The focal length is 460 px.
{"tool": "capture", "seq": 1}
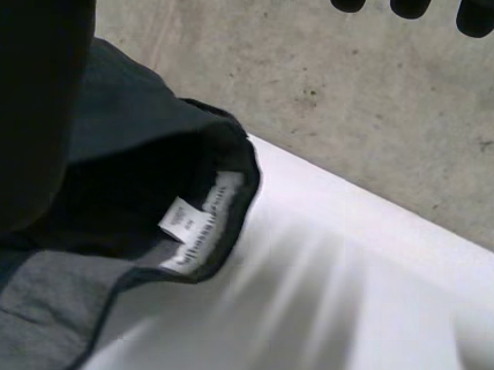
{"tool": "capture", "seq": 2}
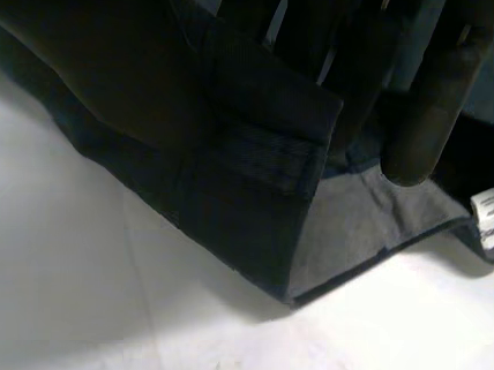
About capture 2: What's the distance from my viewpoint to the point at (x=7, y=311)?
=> 10.6 centimetres
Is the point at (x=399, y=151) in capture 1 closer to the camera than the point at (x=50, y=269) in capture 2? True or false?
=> False
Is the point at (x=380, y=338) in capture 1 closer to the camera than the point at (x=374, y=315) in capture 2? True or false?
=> False
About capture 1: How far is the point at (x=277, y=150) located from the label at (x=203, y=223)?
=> 31.8 centimetres
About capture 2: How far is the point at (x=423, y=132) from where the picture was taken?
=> 12.1 centimetres
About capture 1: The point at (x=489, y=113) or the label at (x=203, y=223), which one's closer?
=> The label at (x=203, y=223)
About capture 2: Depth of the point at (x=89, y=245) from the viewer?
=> 12.6 centimetres
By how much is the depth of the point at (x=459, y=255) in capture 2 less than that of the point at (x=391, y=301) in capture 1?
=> 4.3 centimetres
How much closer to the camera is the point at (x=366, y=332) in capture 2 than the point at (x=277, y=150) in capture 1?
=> 37.1 centimetres
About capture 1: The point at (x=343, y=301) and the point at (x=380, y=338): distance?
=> 3.1 centimetres
